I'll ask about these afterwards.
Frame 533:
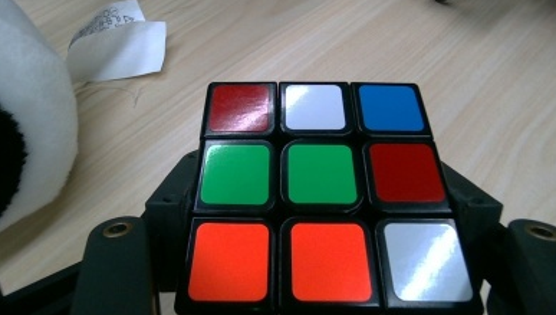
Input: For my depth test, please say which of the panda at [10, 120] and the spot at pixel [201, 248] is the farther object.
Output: It would be the panda at [10, 120].
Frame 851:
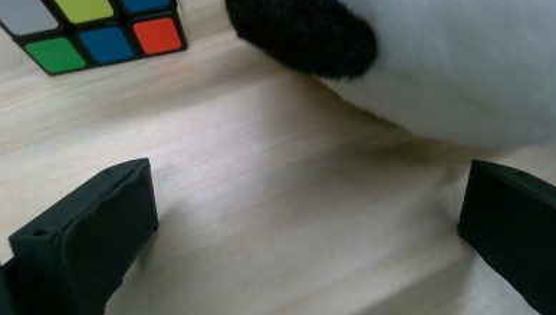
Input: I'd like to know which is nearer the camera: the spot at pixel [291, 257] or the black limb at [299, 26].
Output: The black limb at [299, 26] is the nearer one.
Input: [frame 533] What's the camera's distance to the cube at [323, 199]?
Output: That's 6 centimeters.
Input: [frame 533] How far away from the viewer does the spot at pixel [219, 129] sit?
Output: The depth is 7 centimeters.
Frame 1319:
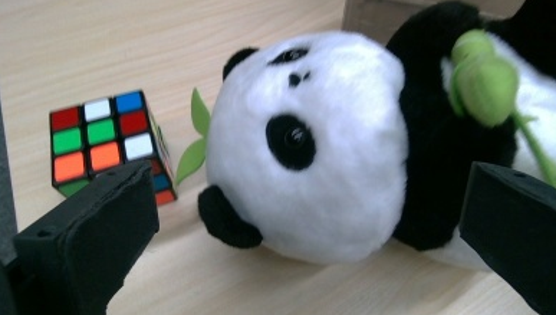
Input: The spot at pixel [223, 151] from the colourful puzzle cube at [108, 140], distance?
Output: Estimated: 8 centimeters.
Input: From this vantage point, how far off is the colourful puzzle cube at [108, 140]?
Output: That's 18 centimeters.
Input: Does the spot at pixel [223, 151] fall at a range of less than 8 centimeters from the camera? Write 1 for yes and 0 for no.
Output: 0
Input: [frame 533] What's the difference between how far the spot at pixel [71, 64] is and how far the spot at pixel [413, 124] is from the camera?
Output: Looks like 10 centimeters.
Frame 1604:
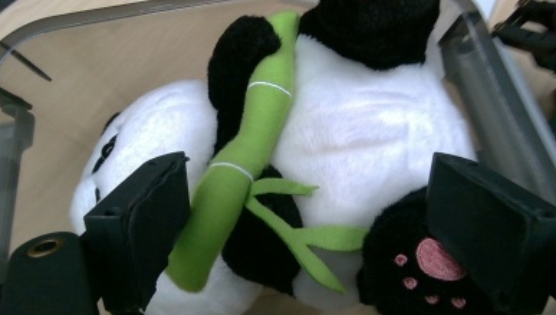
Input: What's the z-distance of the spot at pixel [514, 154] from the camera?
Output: It's about 14 centimeters away.
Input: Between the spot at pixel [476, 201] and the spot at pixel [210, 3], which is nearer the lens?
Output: The spot at pixel [476, 201], I think.
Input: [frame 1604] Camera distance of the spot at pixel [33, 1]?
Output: 33 centimeters from the camera.
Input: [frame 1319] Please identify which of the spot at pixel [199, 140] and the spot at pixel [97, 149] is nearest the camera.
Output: The spot at pixel [97, 149] sits closer.
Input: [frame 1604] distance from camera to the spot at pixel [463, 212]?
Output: Roughly 8 centimeters from the viewpoint.
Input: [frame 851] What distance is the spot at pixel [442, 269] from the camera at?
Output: Around 9 centimeters.
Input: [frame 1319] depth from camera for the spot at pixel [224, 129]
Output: Estimated at 16 centimeters.
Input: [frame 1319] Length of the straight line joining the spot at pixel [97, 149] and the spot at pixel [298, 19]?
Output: 26 centimeters
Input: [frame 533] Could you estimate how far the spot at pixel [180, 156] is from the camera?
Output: It's 16 centimeters away.
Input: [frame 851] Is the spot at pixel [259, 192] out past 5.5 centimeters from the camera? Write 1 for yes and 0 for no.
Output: 1
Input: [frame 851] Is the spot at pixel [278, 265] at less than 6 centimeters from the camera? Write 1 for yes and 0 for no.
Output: 0
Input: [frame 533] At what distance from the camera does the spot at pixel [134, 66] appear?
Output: 19 centimeters or so.
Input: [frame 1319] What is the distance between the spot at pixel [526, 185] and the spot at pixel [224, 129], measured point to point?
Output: It's about 12 centimeters.
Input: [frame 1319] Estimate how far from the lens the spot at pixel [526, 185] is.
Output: Maybe 7 centimeters.
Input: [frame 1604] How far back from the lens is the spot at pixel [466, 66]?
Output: The camera is 15 centimeters from the spot at pixel [466, 66].
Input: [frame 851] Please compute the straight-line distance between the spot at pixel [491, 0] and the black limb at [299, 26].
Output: ~3 centimeters
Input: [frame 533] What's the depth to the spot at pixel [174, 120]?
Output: The depth is 17 centimeters.
